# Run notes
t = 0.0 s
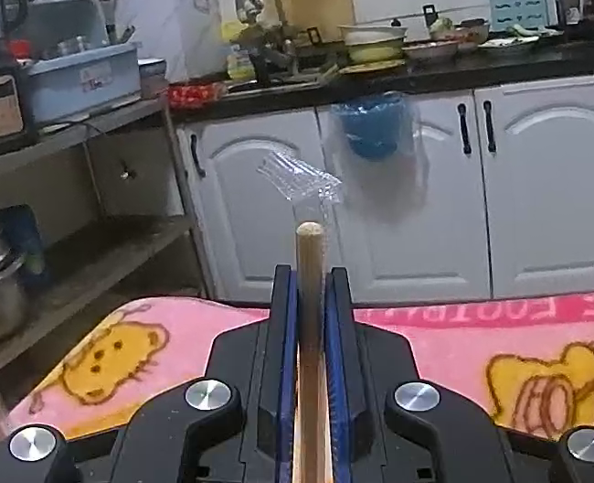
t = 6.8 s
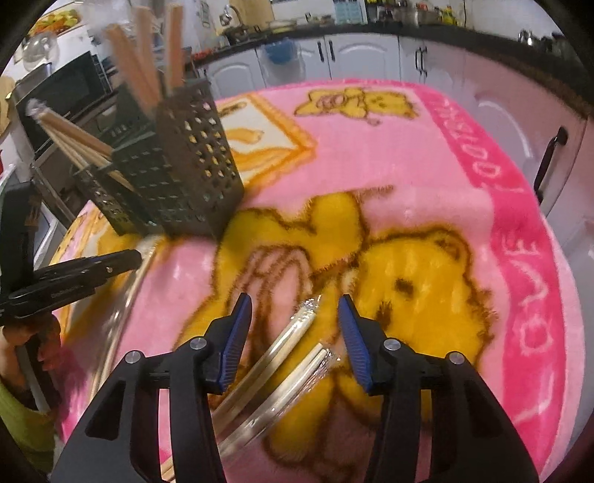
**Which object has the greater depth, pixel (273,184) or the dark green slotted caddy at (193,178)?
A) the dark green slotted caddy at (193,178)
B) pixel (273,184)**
B) pixel (273,184)

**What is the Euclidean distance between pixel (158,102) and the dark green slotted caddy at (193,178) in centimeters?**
6 cm

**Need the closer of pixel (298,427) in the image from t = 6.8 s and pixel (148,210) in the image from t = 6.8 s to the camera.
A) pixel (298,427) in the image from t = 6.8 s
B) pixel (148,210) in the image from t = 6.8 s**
A) pixel (298,427) in the image from t = 6.8 s

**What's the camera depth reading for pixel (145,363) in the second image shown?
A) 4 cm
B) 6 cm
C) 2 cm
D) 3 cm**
B) 6 cm

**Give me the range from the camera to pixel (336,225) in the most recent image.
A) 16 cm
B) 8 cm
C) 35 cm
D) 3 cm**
A) 16 cm

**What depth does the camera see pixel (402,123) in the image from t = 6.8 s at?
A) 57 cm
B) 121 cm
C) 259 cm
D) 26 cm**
D) 26 cm

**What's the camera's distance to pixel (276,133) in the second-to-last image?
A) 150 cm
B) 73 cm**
A) 150 cm

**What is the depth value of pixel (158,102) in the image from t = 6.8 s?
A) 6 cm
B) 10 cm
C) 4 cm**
B) 10 cm

